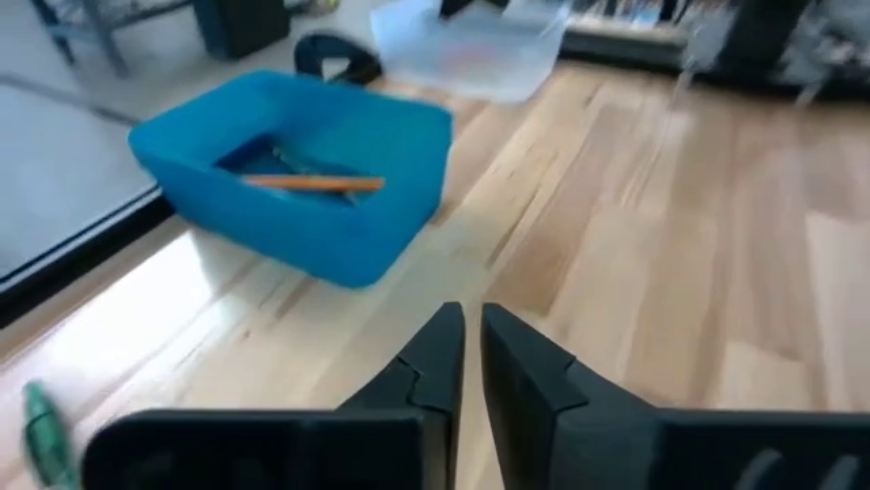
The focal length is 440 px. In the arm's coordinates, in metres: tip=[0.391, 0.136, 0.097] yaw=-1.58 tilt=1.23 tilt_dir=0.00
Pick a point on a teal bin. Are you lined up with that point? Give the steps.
Teal bin: at (313, 162)
Going straight down, the gripper lands: below the picture
Error right in the picture ~ -0.119 m
Error up in the picture ~ 0.258 m
Picture right, in the arm's axes = (cos(yaw), sin(yaw)) = (cos(-1.58), sin(-1.58)) = (-0.009, -1.000)
Picture up, in the arm's axes = (-sin(yaw), cos(yaw)) = (1.000, -0.009)
Move = error right * picture right + error up * picture up = -0.119 * (-0.009, -1.000) + 0.258 * (1.000, -0.009) = (0.259, 0.117) m
Goal = tip + move = (0.391, 0.136) + (0.259, 0.117) = (0.650, 0.253) m
Length of the move = sqrt(0.259**2 + 0.117**2) = 0.284 m
Lined up (within 0.02 m)? 0.284 >= 0.02, so no
